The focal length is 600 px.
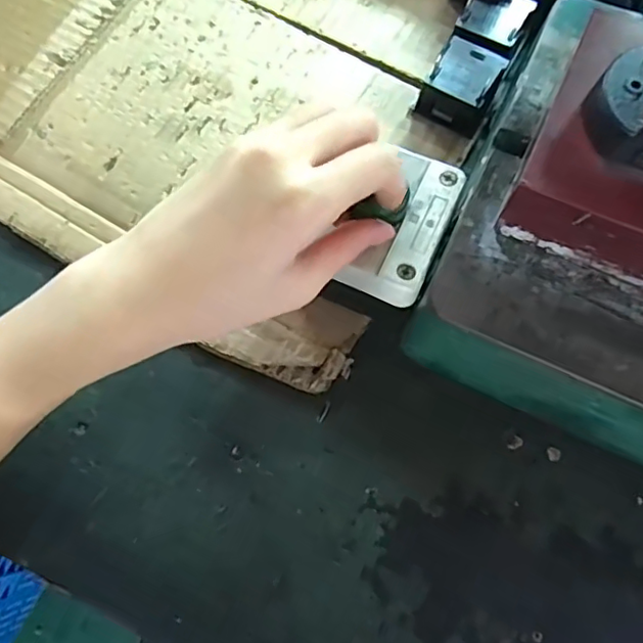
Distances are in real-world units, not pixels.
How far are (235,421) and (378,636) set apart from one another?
0.113 metres

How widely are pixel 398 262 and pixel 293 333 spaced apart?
0.236 feet

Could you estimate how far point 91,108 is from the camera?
13.22 inches

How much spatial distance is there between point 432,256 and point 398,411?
0.081 meters

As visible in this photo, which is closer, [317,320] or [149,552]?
[149,552]

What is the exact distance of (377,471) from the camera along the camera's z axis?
29.4 cm

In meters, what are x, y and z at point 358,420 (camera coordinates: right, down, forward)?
(0.017, 0.048, 0.300)

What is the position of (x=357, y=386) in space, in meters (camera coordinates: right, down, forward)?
(0.017, 0.032, 0.305)

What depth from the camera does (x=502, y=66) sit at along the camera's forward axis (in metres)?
0.332

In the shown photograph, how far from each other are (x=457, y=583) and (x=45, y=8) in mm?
392

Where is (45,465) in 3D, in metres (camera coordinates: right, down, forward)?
(-0.132, 0.068, 0.281)

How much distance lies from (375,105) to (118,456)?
9.50 inches

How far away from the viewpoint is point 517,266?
258 mm

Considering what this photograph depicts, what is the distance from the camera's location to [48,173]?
324 millimetres

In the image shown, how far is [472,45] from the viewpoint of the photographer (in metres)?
0.335

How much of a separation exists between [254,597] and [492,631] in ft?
0.343

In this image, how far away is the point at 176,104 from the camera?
0.342 meters

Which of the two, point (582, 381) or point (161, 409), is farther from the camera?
point (161, 409)

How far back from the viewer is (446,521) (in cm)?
28.9

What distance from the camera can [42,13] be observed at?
0.348 m

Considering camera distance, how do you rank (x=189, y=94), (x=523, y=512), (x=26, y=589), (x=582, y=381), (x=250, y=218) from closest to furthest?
(x=250, y=218)
(x=582, y=381)
(x=523, y=512)
(x=189, y=94)
(x=26, y=589)

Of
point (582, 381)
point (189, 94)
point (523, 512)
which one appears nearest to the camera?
point (582, 381)

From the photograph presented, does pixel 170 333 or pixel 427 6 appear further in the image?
pixel 427 6
